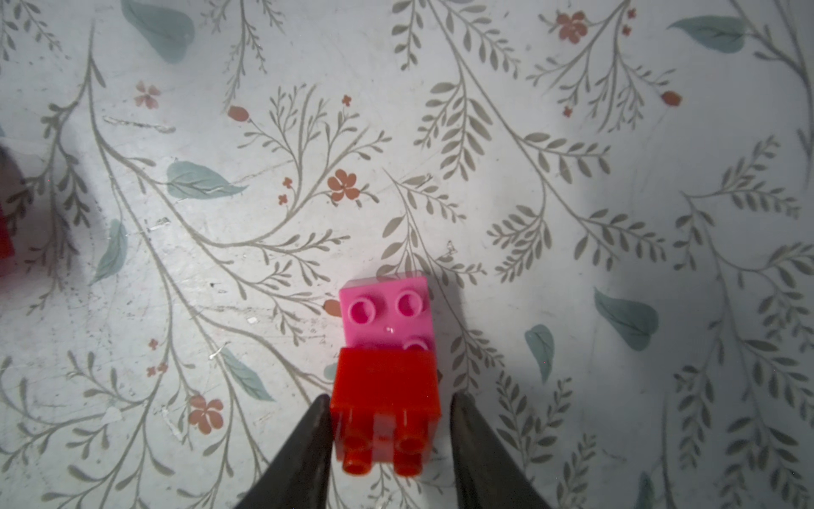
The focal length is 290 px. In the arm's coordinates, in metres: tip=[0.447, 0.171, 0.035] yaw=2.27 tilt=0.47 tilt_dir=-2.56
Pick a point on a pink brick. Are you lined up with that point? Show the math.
Pink brick: at (387, 309)
Going straight down, the gripper lands at: (396, 412)
Gap right in the image ≈ -0.003 m
Gap up in the image ≈ 0.031 m
Image right, in the arm's axes = (cos(yaw), sin(yaw)) = (cos(2.27), sin(2.27)) = (-0.644, 0.765)
Image up, in the arm's axes = (-sin(yaw), cos(yaw)) = (-0.765, -0.644)
Move = gap right × image right + gap up × image up = -0.003 × (-0.644, 0.765) + 0.031 × (-0.765, -0.644) = (-0.022, -0.022) m
Target = tip + move = (0.447, 0.171) + (-0.022, -0.022) = (0.425, 0.149) m
Length of the move = √((-0.022)² + (-0.022)²) = 0.031 m
Lined up (within 0.02 m)? 0.031 ≥ 0.02, so no
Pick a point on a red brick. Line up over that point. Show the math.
Red brick: at (387, 387)
Going straight down, the gripper lands at: (396, 412)
Gap right in the image ≈ -0.003 m
Gap up in the image ≈ 0.012 m
Image right, in the arm's axes = (cos(yaw), sin(yaw)) = (cos(2.27), sin(2.27)) = (-0.644, 0.765)
Image up, in the arm's axes = (-sin(yaw), cos(yaw)) = (-0.765, -0.644)
Move = gap right × image right + gap up × image up = -0.003 × (-0.644, 0.765) + 0.012 × (-0.765, -0.644) = (-0.007, -0.010) m
Target = tip + move = (0.447, 0.171) + (-0.007, -0.010) = (0.440, 0.161) m
Length of the move = √((-0.007)² + (-0.010)²) = 0.012 m
Lined up before moving (within 0.02 m)? 0.012 < 0.02, so yes
